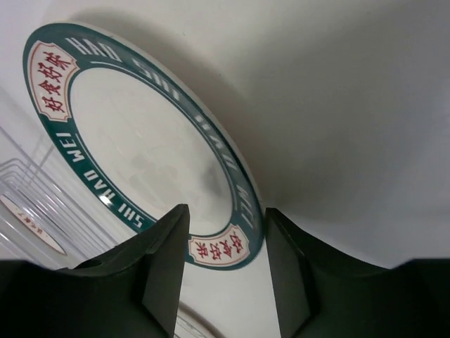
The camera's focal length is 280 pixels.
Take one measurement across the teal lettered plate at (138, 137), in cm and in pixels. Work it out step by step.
Real span ≈ 17.1 cm
Edges: (34, 32), (253, 257)
Apparent span = √((253 − 34)² + (257 − 32)²) = 314 px
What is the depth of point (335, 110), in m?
0.10
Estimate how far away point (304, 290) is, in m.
0.07
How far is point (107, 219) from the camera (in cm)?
33.9
